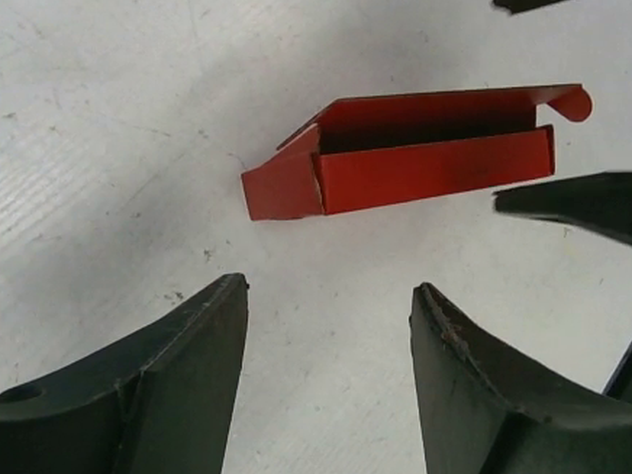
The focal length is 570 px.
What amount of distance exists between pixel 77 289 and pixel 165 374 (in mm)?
182

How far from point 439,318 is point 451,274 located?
235 millimetres

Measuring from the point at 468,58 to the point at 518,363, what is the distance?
0.297 meters

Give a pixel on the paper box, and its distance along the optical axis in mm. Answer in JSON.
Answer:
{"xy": [422, 155], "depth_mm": 228}

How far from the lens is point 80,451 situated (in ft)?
0.205

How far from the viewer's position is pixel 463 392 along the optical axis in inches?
3.23

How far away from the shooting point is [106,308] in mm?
258

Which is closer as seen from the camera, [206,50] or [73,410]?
[73,410]

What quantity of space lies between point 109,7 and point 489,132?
186 mm

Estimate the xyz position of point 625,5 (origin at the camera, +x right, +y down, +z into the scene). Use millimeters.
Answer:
(236, -177, 416)

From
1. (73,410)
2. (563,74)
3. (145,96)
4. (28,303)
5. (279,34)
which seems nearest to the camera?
(73,410)

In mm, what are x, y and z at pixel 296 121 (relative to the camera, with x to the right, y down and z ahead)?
(-10, -60, 297)

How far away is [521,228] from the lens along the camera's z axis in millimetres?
364

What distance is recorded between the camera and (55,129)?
250 millimetres

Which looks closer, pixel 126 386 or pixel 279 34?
pixel 126 386

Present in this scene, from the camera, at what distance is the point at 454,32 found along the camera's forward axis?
1.129ft

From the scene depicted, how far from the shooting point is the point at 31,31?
24.7cm

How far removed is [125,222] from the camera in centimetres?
26.2
